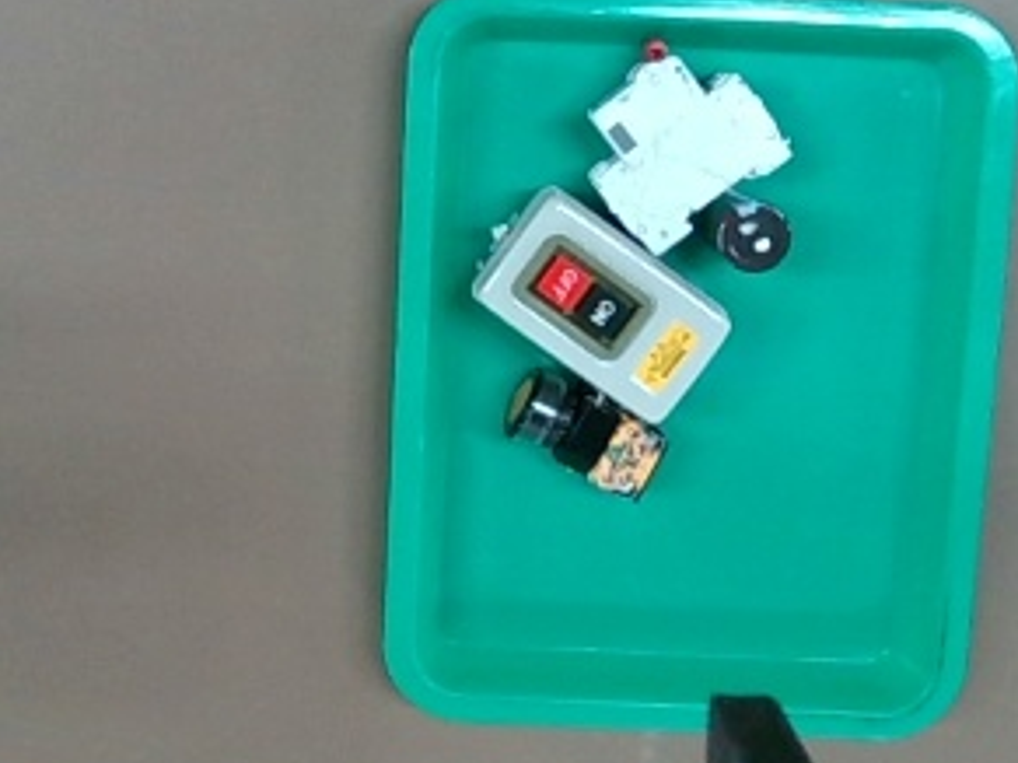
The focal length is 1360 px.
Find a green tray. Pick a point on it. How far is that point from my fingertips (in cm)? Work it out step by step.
Where the fingertips would meet: at (314, 727), depth ≈ 16.4 cm
Green tray: at (795, 558), depth ≈ 63.1 cm
Forward = object depth - fingertip depth = 63.1 - 16.4 = 46.7 cm
Right of the fingertips ≈ 19.5 cm
Down from the fingertips ≈ 9.8 cm
Straight-line distance = √(forward² + right² + down²) = √(46.7² + 19.5² + 9.8²) = 51.5 cm
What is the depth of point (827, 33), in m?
0.589
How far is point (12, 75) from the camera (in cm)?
61.4
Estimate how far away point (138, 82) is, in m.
0.613
